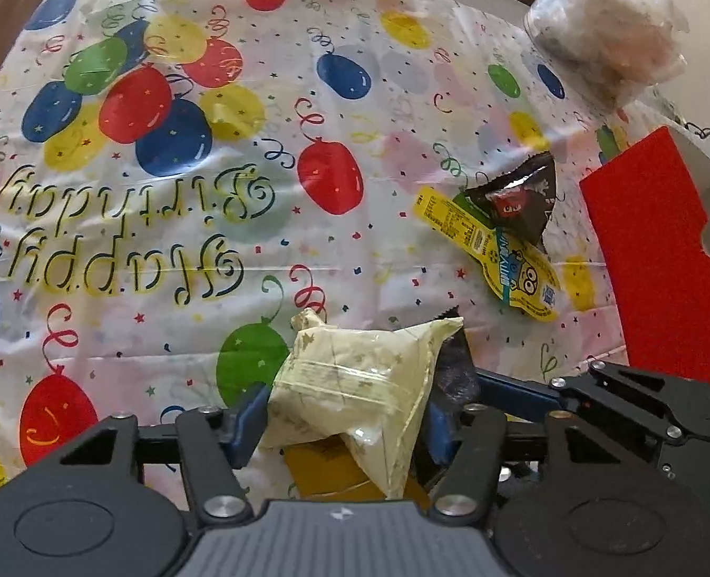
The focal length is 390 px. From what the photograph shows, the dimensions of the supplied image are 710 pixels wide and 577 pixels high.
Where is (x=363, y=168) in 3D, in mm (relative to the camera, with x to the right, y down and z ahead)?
(6, -71, 227)

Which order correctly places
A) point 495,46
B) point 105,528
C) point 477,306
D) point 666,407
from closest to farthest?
point 105,528 → point 666,407 → point 477,306 → point 495,46

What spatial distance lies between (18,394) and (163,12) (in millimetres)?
261

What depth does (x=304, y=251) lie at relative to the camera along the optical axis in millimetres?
197

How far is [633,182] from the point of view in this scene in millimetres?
264

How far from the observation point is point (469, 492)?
0.06 metres

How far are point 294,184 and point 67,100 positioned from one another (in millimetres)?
154

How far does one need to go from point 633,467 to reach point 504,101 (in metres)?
0.34

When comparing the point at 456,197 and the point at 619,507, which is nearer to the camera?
the point at 619,507

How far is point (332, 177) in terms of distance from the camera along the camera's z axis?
21.6 centimetres

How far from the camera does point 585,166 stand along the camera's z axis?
33.6 centimetres

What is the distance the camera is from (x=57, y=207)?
15.4 centimetres

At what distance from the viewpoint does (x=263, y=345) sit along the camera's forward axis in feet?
0.58

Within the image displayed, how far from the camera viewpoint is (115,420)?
85 millimetres

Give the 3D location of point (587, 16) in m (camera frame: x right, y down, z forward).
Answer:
(0.280, -0.323, 0.323)

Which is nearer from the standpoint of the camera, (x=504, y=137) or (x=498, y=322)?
(x=498, y=322)

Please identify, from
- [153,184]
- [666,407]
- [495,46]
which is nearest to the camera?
[666,407]

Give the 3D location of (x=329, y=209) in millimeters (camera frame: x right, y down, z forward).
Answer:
(-13, -43, 210)

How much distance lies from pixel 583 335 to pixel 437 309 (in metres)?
0.14

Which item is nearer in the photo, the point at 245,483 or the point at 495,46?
the point at 245,483

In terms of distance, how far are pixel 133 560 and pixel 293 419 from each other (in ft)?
0.32

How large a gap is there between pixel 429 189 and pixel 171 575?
8.83 inches

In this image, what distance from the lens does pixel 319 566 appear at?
0.151ft
